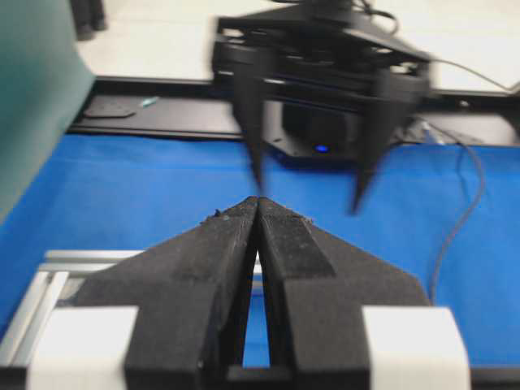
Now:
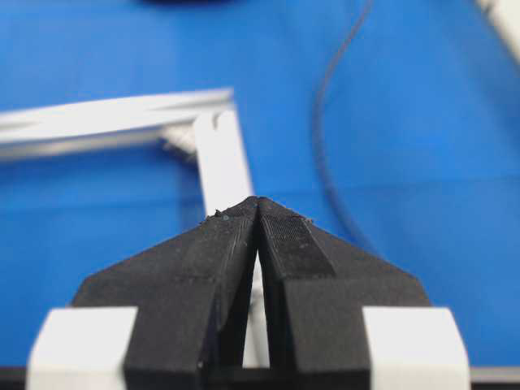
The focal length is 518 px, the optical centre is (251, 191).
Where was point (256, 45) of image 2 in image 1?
[374, 216]
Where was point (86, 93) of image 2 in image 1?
hidden
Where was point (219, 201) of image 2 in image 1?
hidden
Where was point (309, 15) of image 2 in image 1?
[422, 194]
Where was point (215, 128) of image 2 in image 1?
hidden
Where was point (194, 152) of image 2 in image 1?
hidden
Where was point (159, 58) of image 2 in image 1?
hidden
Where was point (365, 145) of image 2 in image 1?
[476, 318]
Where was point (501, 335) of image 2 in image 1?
out of view
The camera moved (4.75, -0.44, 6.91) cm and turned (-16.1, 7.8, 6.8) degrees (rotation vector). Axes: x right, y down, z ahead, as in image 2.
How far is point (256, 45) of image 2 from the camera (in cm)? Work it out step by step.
Match in image 1: (374, 216)
Lens distortion: small
With the camera's turn undone = (374, 216) rotated by (16.1, -7.8, -6.8) degrees = (297, 59)
Shift in x = 297 - 256 = 41 px
Pixels from centre = 297 - 251 = 46 px
Depth = (focal length * move right - pixels from centre * move ahead) / shift = (518 * 4.75 - 46 * 6.91) / 41 = (2460.5 - 317.86) / 41 = 2142.64 / 41 = 52.3 cm
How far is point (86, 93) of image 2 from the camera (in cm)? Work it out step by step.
Match in image 1: hidden, so can't triangulate
Depth by eye: about 47.4 cm
